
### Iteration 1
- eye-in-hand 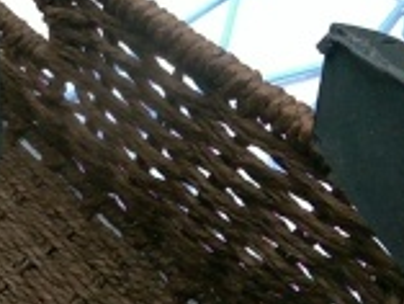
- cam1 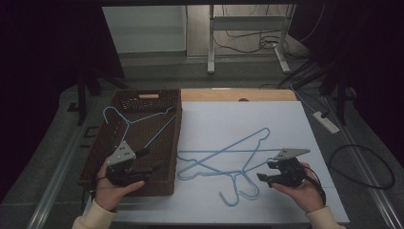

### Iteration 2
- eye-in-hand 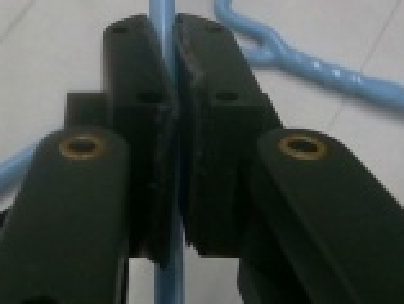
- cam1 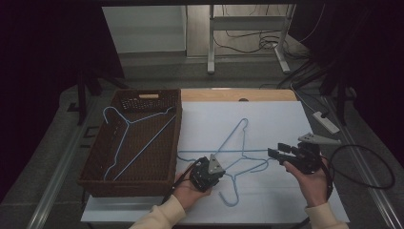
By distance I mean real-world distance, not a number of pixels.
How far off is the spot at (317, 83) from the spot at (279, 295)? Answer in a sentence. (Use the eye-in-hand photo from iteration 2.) The spot at (279, 295) and the spot at (317, 83) are 87 millimeters apart.
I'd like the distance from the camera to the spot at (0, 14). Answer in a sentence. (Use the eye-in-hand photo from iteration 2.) The range from the camera to the spot at (0, 14) is 158 millimeters.
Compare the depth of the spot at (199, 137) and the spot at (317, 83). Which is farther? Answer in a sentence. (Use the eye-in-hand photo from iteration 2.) Depth comparison of the spot at (199, 137) and the spot at (317, 83): the farther is the spot at (317, 83).
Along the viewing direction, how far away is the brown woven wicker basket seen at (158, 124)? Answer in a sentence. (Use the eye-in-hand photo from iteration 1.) The z-distance from the camera to the brown woven wicker basket seen at (158, 124) is 182 millimeters.
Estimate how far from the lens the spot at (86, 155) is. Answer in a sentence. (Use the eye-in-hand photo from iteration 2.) The spot at (86, 155) appears at a camera distance of 78 millimeters.
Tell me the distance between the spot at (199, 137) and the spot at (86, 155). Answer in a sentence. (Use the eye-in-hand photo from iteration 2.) The real-world distance between the spot at (199, 137) and the spot at (86, 155) is approximately 19 millimeters.
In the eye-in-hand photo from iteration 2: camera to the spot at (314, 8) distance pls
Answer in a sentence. Seen from the camera, the spot at (314, 8) lies at a depth of 164 millimeters.
